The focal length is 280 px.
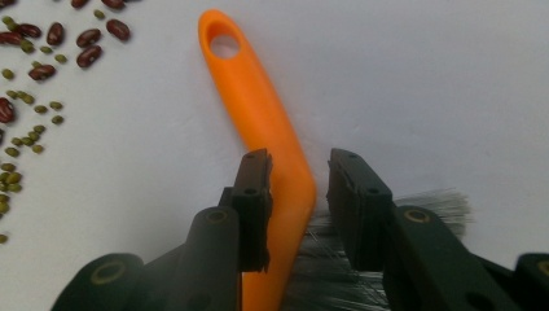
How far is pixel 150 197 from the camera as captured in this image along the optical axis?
13.2 centimetres

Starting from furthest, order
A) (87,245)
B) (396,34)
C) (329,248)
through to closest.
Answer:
(396,34)
(87,245)
(329,248)

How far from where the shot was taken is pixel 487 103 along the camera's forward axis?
13.7 cm

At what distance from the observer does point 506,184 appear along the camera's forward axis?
0.408 ft

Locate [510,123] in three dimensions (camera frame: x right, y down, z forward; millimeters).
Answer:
(113, -15, 133)

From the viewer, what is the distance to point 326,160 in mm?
132

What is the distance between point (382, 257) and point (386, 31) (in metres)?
0.127

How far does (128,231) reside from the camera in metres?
0.128

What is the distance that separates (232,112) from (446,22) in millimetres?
125

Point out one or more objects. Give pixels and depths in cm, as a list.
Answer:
- orange brush (259, 109): 11.4 cm

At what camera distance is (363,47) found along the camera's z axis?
0.150 m

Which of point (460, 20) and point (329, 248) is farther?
point (460, 20)

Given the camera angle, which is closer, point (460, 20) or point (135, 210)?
point (135, 210)

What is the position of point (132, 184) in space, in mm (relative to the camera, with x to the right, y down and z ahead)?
(-67, 14, 134)

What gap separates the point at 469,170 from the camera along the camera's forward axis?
0.127 m

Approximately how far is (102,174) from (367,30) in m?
0.156

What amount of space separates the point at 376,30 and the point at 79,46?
16.5cm

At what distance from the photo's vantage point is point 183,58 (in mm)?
153
